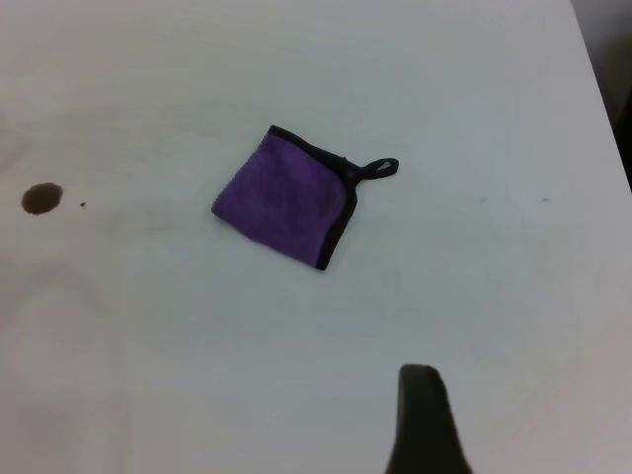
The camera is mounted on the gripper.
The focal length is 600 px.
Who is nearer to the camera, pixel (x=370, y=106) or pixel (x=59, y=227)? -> Pixel (x=59, y=227) is closest.
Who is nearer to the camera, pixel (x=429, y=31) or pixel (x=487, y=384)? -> Pixel (x=487, y=384) is closest.
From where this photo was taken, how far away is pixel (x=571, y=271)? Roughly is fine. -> About 53cm.
